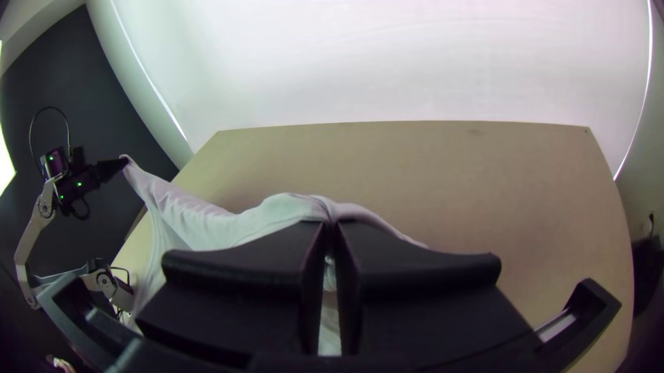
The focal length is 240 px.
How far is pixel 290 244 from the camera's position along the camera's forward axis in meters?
0.063

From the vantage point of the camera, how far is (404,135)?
0.489 metres

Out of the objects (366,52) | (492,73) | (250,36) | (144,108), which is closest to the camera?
(492,73)

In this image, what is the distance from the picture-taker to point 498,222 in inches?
10.56

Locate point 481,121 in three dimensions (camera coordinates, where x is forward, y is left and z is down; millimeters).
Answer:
(431, -321, -76)

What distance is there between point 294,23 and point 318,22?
0.061 m

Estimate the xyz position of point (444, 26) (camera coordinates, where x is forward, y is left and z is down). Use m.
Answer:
(0.363, -0.215, -0.249)

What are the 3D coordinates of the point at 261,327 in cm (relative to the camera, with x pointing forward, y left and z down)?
(3.1, 1.1, 2.8)

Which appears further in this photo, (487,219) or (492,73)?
(492,73)

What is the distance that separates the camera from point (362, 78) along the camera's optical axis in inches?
20.37

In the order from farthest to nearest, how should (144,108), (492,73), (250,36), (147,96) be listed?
1. (144,108)
2. (147,96)
3. (250,36)
4. (492,73)

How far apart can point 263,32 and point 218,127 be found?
517 millimetres

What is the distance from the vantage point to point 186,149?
123.5 centimetres

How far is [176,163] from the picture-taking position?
1.519m

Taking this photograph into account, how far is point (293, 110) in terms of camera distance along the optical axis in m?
0.673

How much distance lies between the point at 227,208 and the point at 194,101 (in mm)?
597

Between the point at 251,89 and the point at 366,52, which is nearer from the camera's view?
the point at 366,52

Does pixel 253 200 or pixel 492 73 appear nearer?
pixel 492 73

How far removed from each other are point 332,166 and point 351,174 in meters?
0.053

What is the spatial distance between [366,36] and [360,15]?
49mm

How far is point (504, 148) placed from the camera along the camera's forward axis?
0.356 m

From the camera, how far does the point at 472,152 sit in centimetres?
38.4

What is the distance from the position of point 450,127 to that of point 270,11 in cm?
49.0
